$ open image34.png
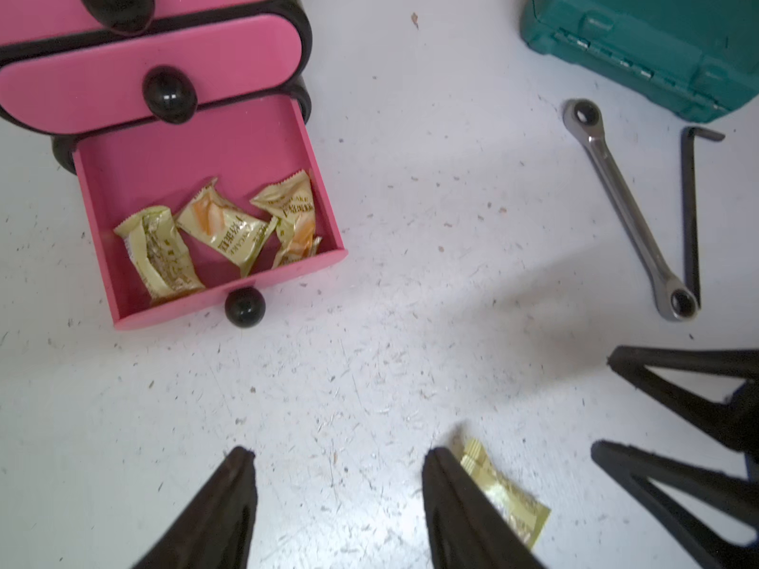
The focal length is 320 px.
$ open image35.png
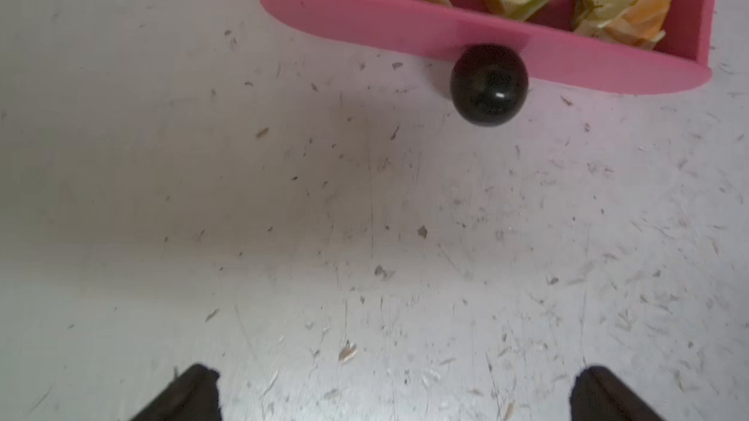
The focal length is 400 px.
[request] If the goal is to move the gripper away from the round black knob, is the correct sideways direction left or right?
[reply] left
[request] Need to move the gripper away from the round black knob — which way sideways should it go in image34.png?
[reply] right
